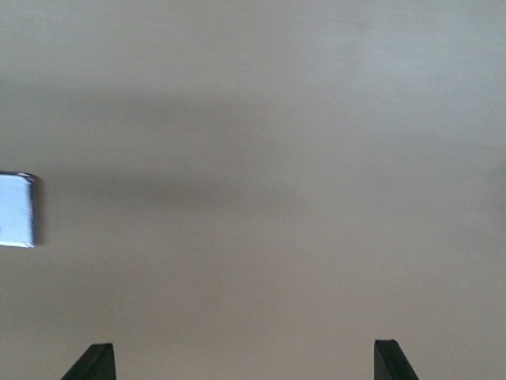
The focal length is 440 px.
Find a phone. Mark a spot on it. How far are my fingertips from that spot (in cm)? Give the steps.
Where the fingertips would meet: pixel (245, 348), depth: about 16.4 cm
Phone: pixel (1, 209), depth: about 49.8 cm
Forward = object depth - fingertip depth = 49.8 - 16.4 = 33.4 cm
Right of the fingertips: about -30.0 cm
Down from the fingertips: about -3.5 cm
Distance = sqrt(forward^2 + right^2 + down^2) = sqrt(33.4^2 + (-30.0)^2 + (-3.5)^2) = 45.0 cm
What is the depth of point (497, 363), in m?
0.55
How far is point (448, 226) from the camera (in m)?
0.51
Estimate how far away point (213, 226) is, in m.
0.52
